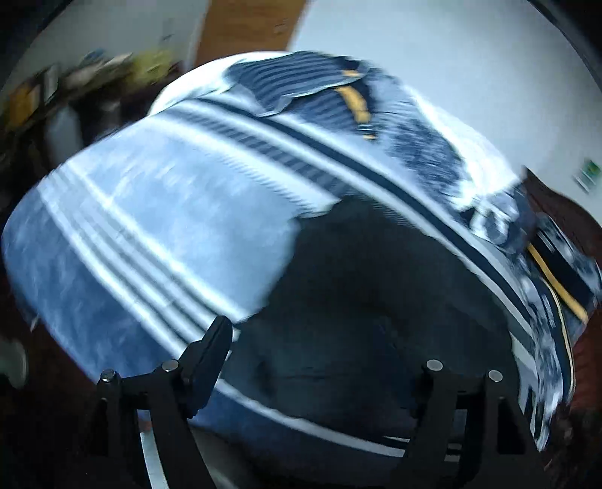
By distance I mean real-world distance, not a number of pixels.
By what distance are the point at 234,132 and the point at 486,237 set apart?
974 millimetres

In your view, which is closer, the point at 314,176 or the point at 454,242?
the point at 314,176

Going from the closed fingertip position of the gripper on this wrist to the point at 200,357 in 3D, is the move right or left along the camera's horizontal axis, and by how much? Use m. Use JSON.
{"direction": "left", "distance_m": 0.036}

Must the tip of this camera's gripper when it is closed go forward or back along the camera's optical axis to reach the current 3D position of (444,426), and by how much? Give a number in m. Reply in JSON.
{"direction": "back", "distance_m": 0.088}

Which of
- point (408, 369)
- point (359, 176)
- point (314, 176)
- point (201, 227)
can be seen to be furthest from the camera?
point (359, 176)

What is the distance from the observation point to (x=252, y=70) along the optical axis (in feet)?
2.081

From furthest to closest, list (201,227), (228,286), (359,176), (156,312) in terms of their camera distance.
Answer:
(359,176)
(201,227)
(228,286)
(156,312)

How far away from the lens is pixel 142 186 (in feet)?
1.040

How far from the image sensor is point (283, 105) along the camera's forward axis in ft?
2.182

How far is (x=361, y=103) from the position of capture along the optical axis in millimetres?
740

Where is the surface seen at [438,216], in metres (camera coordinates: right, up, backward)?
(0.449, 0.139, -0.646)

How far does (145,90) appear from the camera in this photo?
2.918 feet

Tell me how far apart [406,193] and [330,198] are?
33.1cm

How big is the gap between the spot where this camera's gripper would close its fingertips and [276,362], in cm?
10.6

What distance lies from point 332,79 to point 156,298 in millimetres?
906

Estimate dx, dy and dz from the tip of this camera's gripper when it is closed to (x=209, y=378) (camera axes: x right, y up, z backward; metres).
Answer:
(-0.034, -0.011, 0.055)

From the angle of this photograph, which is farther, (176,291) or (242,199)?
(242,199)

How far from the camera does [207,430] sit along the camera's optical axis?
0.172 meters

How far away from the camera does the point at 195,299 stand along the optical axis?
9.82 inches

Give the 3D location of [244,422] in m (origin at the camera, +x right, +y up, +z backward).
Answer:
(-0.053, -0.158, -0.179)

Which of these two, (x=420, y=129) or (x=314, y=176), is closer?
(x=314, y=176)

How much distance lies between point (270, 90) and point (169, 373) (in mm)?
841

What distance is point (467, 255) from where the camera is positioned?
580 millimetres

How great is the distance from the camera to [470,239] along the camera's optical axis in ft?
2.185

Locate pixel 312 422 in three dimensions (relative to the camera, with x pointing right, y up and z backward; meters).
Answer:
(0.013, -0.162, -0.188)

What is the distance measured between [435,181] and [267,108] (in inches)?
26.63

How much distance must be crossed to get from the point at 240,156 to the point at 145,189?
223 millimetres
